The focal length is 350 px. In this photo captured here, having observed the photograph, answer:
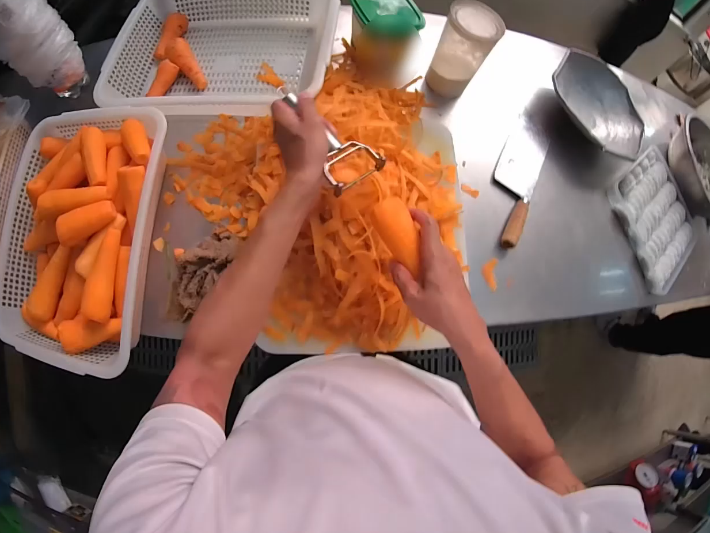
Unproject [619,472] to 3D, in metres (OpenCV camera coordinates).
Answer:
(1.761, 1.385, 1.539)

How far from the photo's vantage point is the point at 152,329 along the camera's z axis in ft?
1.821

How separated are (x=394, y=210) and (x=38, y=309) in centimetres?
62.4

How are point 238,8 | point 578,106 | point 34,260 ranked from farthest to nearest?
1. point 578,106
2. point 238,8
3. point 34,260

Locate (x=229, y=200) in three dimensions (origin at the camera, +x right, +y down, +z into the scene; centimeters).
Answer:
(-21.6, -11.3, 57.5)

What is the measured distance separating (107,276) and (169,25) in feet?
1.848

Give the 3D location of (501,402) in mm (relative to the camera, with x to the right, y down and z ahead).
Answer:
(163, 151, 348)

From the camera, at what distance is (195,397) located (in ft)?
0.865

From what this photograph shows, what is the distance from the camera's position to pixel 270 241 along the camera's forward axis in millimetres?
369

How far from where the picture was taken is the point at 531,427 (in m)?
0.347

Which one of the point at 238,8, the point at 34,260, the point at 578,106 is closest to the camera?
the point at 34,260

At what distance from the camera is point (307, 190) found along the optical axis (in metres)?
0.376

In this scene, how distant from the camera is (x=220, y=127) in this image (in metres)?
0.586

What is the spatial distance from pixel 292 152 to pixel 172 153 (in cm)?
35.2

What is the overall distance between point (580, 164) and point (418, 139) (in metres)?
0.412

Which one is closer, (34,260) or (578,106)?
(34,260)

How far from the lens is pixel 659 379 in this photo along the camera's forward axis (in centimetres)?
160.7

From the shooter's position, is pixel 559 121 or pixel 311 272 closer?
pixel 311 272

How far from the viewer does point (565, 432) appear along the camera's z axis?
1.516 meters

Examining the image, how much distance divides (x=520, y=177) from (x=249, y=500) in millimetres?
683

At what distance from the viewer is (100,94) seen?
1.534 feet

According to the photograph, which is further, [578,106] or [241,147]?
[578,106]

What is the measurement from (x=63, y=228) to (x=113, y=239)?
3.29 inches
